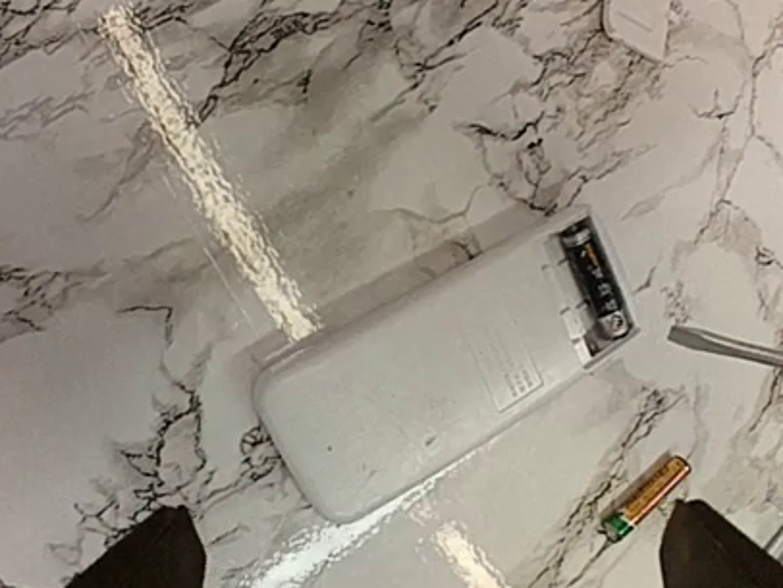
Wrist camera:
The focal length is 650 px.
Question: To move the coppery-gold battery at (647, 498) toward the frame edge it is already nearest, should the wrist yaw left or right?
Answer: Left.

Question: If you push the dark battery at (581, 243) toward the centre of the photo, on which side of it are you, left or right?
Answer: Right.

